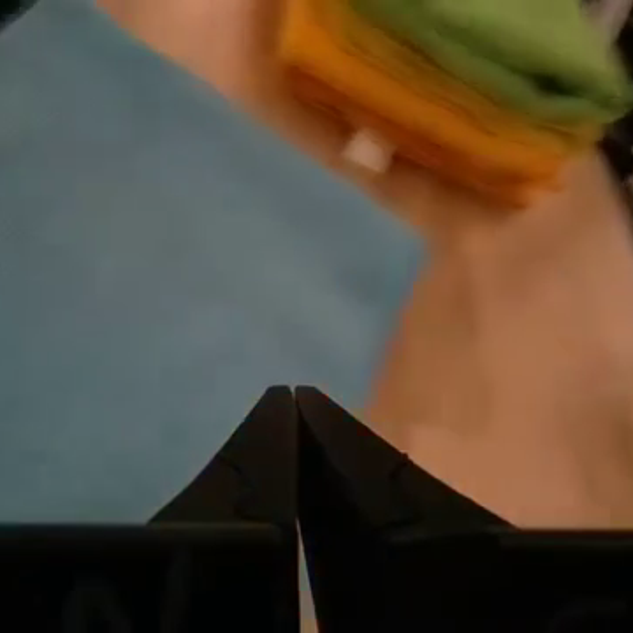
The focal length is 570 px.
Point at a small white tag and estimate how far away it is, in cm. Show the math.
Location: (368, 152)
Edge pixels: (350, 141), (391, 161)
Size in pixels = sqrt((391 - 350)**2 + (161 - 141)**2) = 46 px
Real size ~ 2.3 cm
Distance = focal length * real size / size in pixels = 570 * 2.3 / 46 = 28.5 cm
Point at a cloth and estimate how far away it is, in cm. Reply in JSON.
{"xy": [23, 261], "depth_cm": 17.4}
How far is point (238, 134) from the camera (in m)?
0.243
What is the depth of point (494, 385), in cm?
24.3
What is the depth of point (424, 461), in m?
0.208
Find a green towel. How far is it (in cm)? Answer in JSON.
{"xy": [523, 46], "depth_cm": 24.5}
